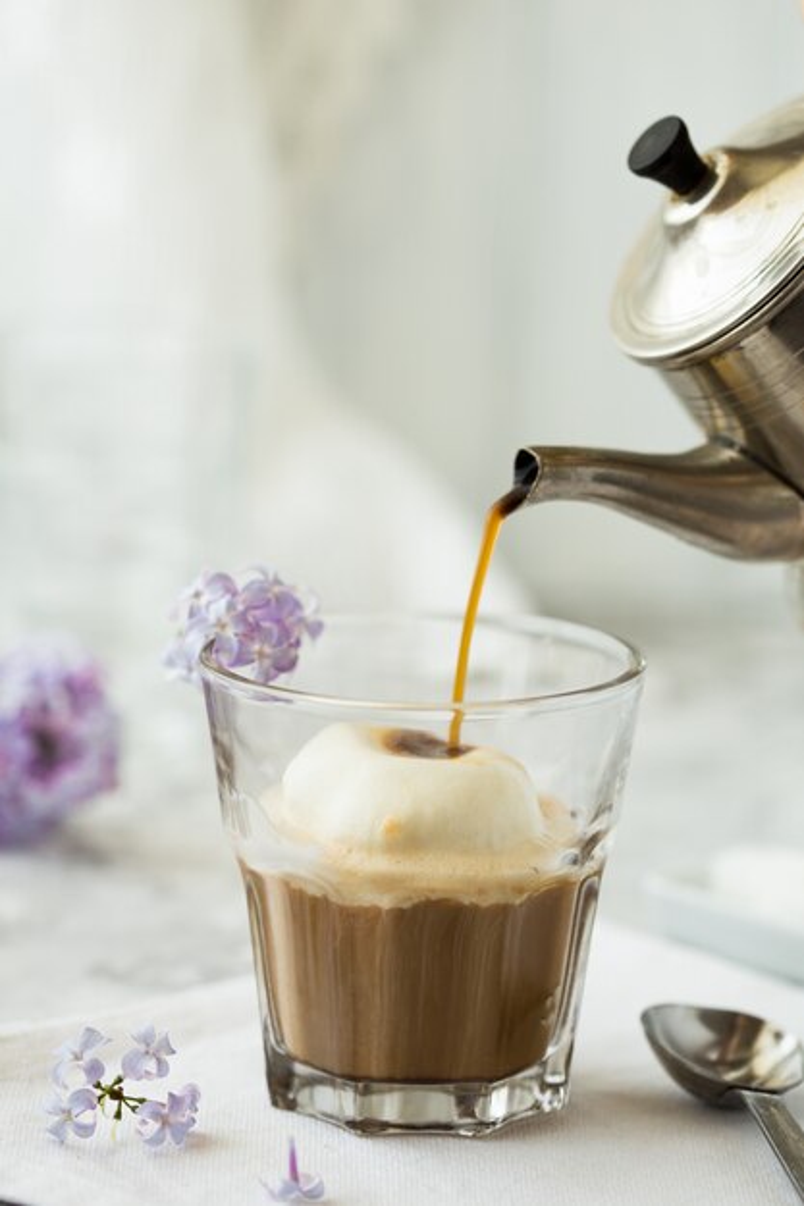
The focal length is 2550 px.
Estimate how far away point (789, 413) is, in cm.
54.2
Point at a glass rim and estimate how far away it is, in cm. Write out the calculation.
Location: (450, 706)
Edge pixels: (203, 675), (643, 659)
Size in pixels = sqrt((643 - 203)**2 + (675 - 659)**2) = 440 px
Actual size ~ 8.5 cm
Distance = focal length * actual size / size in pixels = 2550 * 8.5 / 440 = 49.3 cm
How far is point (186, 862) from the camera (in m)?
0.705
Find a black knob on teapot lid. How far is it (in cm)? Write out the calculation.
Location: (670, 157)
Edge pixels: (643, 133), (700, 183)
Size in pixels = sqrt((700 - 643)**2 + (183 - 133)**2) = 76 px
Actual size ~ 1.6 cm
Distance = focal length * actual size / size in pixels = 2550 * 1.6 / 76 = 53.7 cm
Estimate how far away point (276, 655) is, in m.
0.517
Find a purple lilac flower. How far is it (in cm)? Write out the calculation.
Location: (241, 625)
Edge pixels: (176, 632), (317, 615)
Size in pixels = sqrt((317 - 176)**2 + (632 - 615)**2) = 142 px
Actual size ~ 2.9 cm
Distance = focal length * actual size / size in pixels = 2550 * 2.9 / 142 = 52.1 cm
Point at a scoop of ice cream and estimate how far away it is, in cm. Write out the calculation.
Location: (409, 794)
Edge pixels: (284, 779), (540, 808)
Size in pixels = sqrt((540 - 284)**2 + (808 - 779)**2) = 258 px
Actual size ~ 4.9 cm
Distance = focal length * actual size / size in pixels = 2550 * 4.9 / 258 = 48.4 cm
